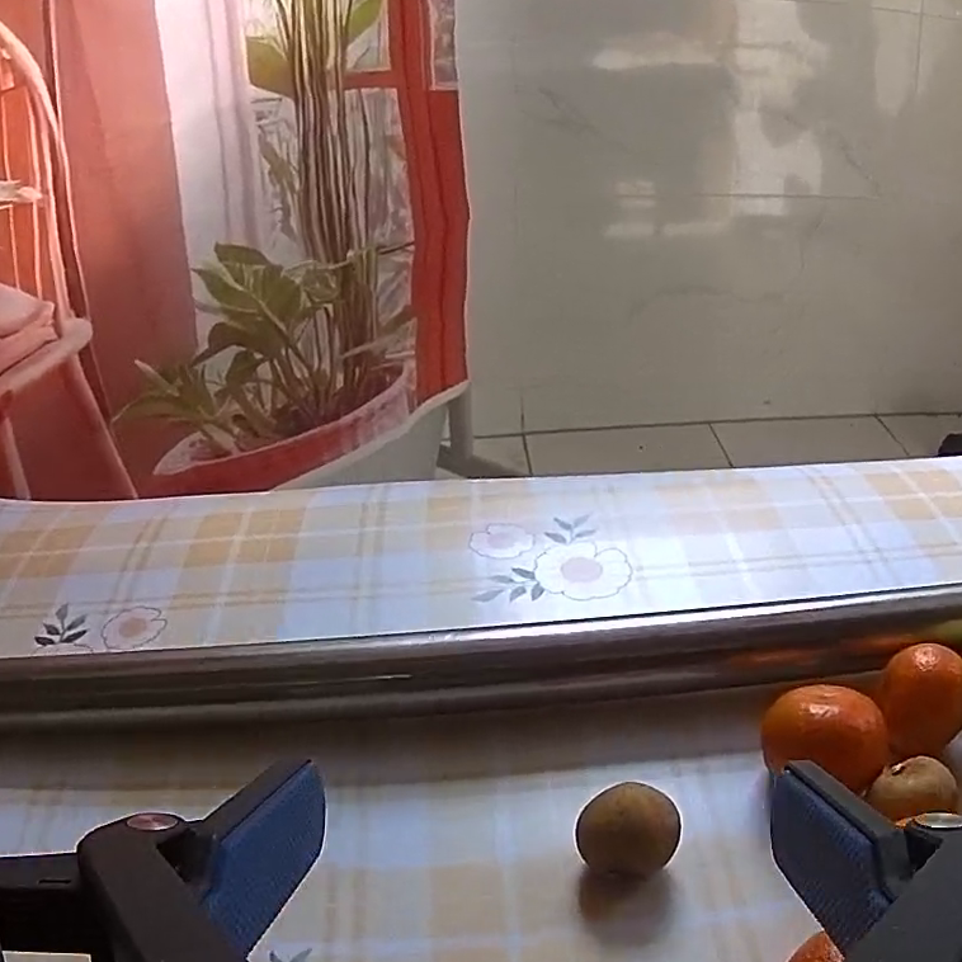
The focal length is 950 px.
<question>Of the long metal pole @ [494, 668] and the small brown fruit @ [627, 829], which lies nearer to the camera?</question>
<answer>the small brown fruit</answer>
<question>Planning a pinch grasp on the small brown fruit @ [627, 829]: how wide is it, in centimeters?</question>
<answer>2.8 centimeters or so.</answer>
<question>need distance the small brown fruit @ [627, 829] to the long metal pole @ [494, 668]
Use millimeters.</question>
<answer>About 74 millimeters, straight-line.</answer>
